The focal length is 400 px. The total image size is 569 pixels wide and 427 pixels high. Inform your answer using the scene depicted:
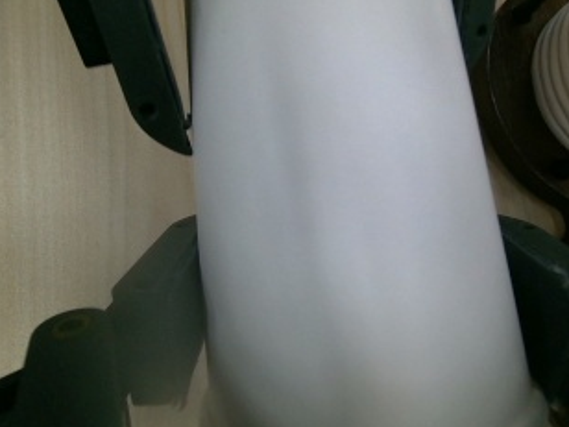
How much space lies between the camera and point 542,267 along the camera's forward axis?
67 millimetres

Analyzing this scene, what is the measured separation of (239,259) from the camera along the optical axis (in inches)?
2.61

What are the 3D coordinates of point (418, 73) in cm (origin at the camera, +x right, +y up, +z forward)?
(2.2, 2.3, 6.4)

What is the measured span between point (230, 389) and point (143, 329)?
0.058 feet

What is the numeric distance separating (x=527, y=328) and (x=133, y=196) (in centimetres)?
12.5

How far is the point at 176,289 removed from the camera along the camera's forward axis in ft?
0.23

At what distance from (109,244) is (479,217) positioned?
11.9 centimetres

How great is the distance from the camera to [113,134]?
14.8 centimetres

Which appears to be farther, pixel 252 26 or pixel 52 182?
pixel 52 182

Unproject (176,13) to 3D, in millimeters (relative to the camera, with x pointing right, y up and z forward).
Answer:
(-42, 77, 158)

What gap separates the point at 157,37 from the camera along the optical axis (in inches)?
2.64

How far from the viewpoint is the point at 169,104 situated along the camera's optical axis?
0.07 meters

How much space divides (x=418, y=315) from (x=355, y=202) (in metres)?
0.02

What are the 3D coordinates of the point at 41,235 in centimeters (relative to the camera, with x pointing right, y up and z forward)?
(-8.1, -0.7, 14.1)

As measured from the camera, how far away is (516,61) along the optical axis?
0.15m

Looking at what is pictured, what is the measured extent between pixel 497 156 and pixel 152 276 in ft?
0.46

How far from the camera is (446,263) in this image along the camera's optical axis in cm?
6.3

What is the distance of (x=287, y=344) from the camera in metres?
0.06

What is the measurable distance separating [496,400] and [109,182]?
0.434ft

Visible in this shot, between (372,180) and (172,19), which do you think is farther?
(172,19)

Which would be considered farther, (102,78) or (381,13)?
(102,78)
